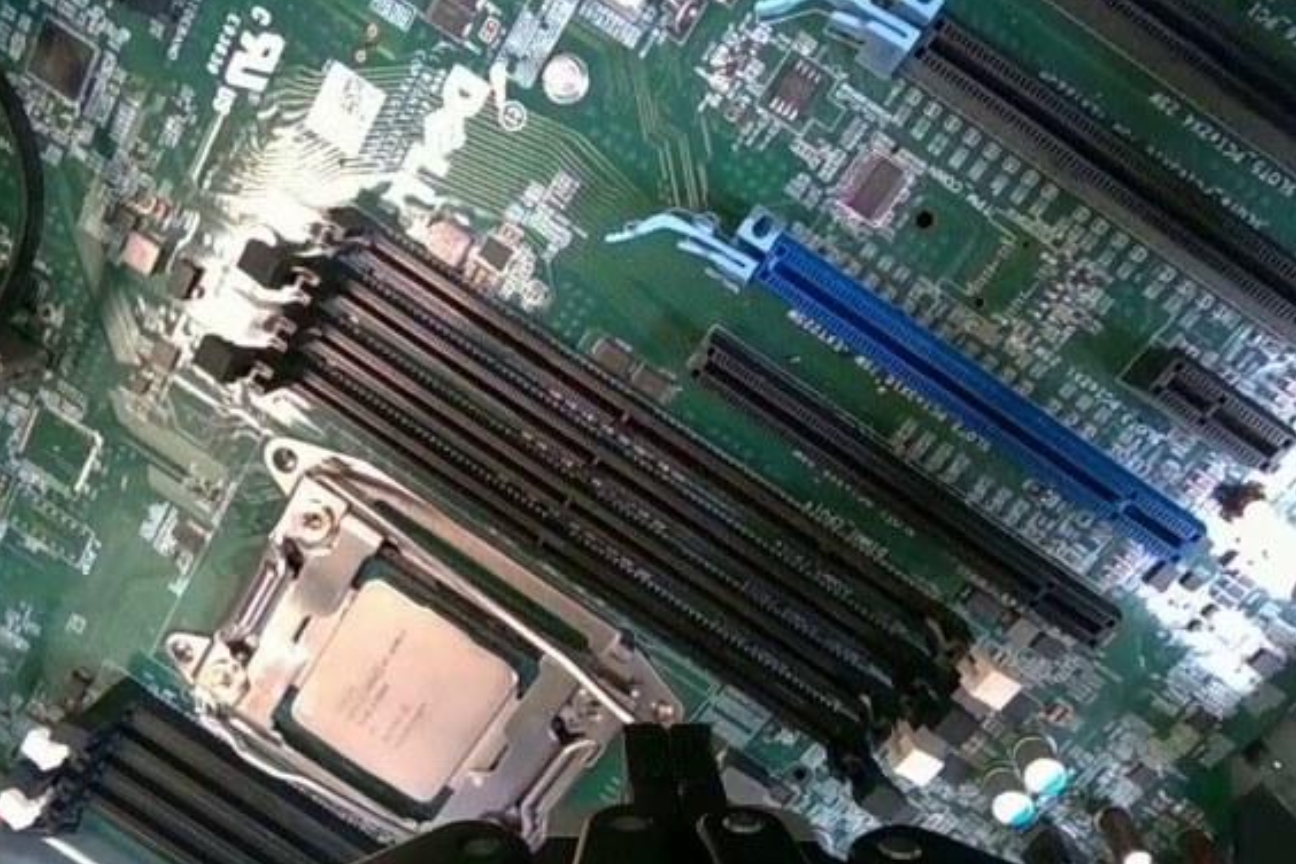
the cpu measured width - 4 cm.
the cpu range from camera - 19 cm.
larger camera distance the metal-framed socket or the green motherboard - The metal-framed socket.
